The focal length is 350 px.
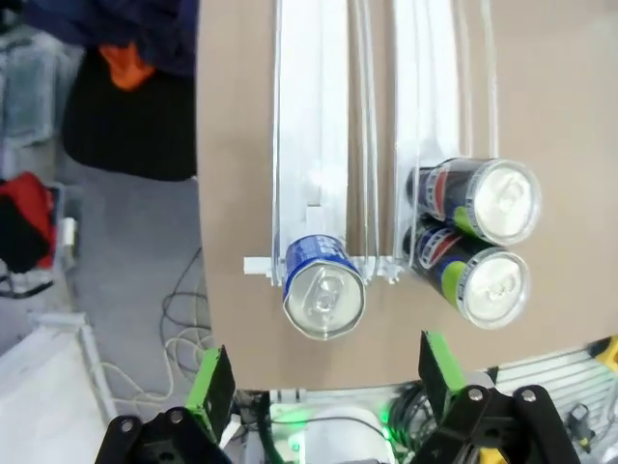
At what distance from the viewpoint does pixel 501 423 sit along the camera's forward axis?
89 mm

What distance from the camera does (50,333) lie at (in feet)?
4.122

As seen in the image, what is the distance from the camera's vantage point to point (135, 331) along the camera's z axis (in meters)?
1.324

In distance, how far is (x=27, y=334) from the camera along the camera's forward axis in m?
1.301

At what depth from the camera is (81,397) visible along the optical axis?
48.45 inches

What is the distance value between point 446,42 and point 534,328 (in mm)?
367

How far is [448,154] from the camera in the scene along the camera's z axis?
1.085ft

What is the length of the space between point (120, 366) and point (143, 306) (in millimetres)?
351

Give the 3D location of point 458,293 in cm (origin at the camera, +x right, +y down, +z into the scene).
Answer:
(9.5, 2.9, 21.8)

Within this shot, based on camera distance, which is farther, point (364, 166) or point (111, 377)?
point (111, 377)

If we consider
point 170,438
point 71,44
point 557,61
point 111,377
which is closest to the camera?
point 170,438

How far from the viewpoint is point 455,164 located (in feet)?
0.789

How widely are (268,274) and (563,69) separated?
440 mm

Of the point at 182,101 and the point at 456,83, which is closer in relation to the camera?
the point at 456,83

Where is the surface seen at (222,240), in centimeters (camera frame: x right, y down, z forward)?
(-9.3, -1.0, 34.2)

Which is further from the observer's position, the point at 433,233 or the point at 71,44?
the point at 71,44

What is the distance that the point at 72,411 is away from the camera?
1150 millimetres

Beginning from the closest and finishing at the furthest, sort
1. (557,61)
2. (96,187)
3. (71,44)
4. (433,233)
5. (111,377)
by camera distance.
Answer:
(433,233) < (557,61) < (71,44) < (96,187) < (111,377)

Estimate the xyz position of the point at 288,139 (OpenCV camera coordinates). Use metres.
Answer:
(-0.026, -0.105, 0.321)

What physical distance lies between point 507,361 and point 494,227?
29.0cm

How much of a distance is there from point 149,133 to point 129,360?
3.439 feet

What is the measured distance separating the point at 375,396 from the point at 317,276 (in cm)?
41.9

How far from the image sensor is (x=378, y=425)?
528 mm
